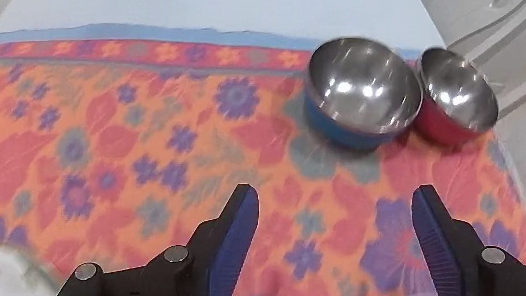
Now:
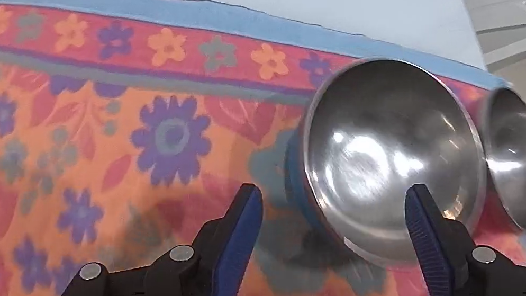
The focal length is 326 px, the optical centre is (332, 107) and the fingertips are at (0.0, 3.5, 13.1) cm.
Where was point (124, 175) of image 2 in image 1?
[210, 116]
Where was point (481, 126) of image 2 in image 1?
[418, 69]
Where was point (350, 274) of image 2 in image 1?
[353, 167]
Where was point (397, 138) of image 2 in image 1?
[363, 81]
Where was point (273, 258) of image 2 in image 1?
[301, 154]
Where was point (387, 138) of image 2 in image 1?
[357, 82]
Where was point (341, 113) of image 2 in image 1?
[327, 71]
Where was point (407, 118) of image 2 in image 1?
[366, 68]
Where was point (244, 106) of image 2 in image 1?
[276, 80]
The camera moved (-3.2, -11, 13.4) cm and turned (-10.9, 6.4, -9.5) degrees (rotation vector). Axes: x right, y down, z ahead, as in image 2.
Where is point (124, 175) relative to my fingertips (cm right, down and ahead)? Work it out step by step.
Match in image 1: (210, 116)
Lens distortion: too large to triangulate
Depth ≈ 15.5 cm
Right of the camera ≈ -11.8 cm
Down from the camera ≈ 3.9 cm
From the fingertips = (right, down, depth) - fingertips = (-11.8, 3.9, 15.5) - (0.0, 3.5, 13.1) = (-11.8, 0.4, 2.4) cm
If I closed now, would that point be between the fingertips? no
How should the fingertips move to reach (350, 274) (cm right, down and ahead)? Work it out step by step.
Match in image 1: (353, 167)
Lens distortion: too large to triangulate
Depth ≈ 19.2 cm
Right of the camera ≈ 1.2 cm
Down from the camera ≈ 10.8 cm
From the fingertips = (right, down, depth) - fingertips = (1.2, 10.8, 19.2) - (0.0, 3.5, 13.1) = (1.2, 7.3, 6.1) cm
If I closed now, would that point be between the fingertips? no
